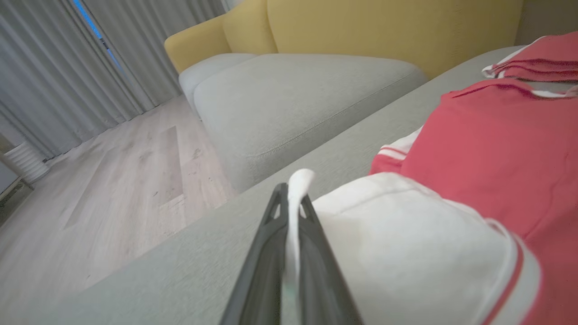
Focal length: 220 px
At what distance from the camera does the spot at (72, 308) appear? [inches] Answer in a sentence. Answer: The spot at (72, 308) is at a depth of 9.8 in.
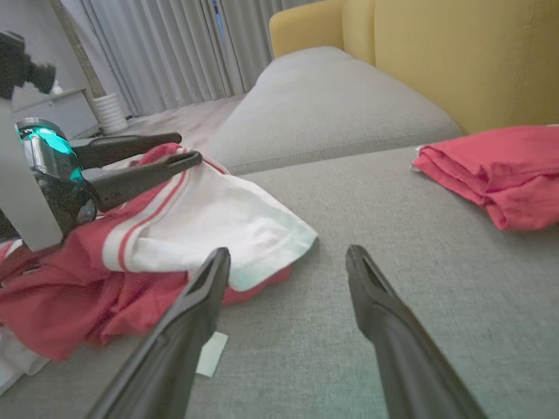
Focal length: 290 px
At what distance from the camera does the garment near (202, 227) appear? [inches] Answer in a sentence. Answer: The garment near (202, 227) is at a depth of 8.2 in.
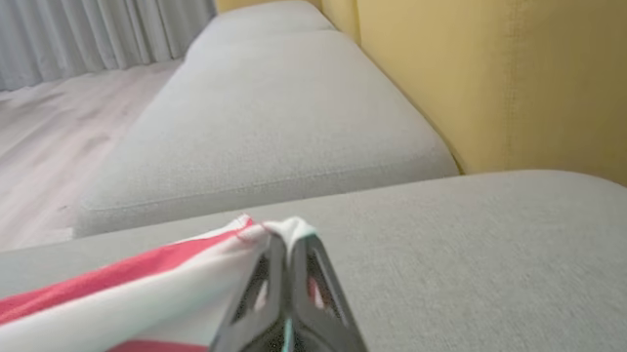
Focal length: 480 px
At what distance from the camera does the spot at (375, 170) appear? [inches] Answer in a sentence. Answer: The spot at (375, 170) is at a depth of 25.8 in.
